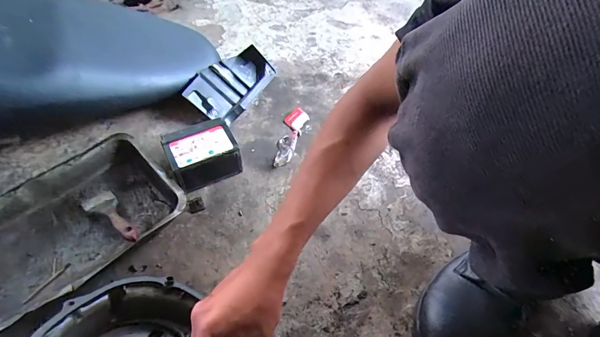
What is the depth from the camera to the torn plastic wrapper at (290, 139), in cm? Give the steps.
Opposite edges: (301, 108), (274, 167)
Physical size across the view: about 12.7 cm
Size in the image = sqrt((301 - 274)^2 + (167 - 108)^2) = 65 px
Focal length: about 330 px
Depth = focal length * physical size / size in the image = 330 * 12.7 / 65 = 64.5 cm
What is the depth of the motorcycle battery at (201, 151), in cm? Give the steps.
Opposite edges: (170, 166), (236, 141)
Physical size across the view: about 12.2 cm
Size in the image = sqrt((236 - 170)^2 + (166 - 141)^2) = 71 px
Depth = focal length * physical size / size in the image = 330 * 12.2 / 71 = 56.7 cm
